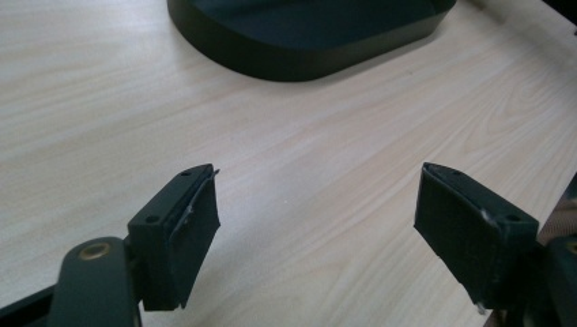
> How far from the camera would you say the surface at x=49, y=131 is (inches)? No need to be exact.
approx. 6 inches
> How far does the surface at x=413, y=210 lie from the point of view of this shot (inches)? No need to be exact.
approx. 7 inches
> Tell me the distance from the viewpoint to the surface at x=539, y=85. Answer in inches. No need to be exact.
approx. 12 inches
> closer one? the surface at x=144, y=90 / the surface at x=321, y=111
the surface at x=144, y=90
> What's the camera's distance to the surface at x=119, y=33 (inches)? No need to be exact.
approx. 7 inches
> i need the depth for the surface at x=106, y=42
Answer in inches. No need to be exact.
approx. 7 inches
